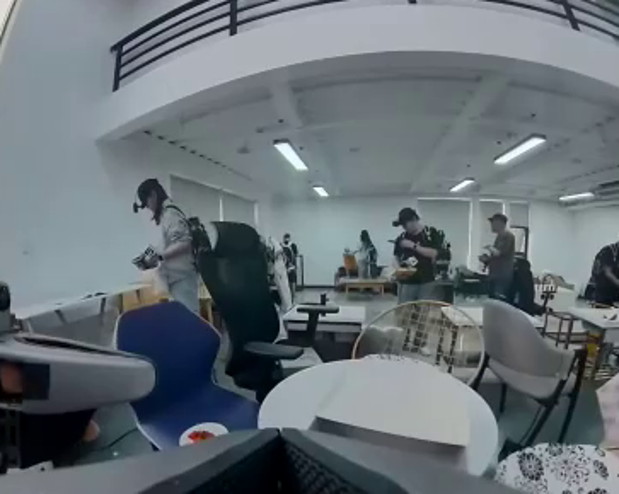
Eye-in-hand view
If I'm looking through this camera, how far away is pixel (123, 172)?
roughly 2.71m
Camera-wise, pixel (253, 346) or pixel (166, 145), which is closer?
pixel (253, 346)
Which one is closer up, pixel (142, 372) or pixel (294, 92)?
pixel (142, 372)
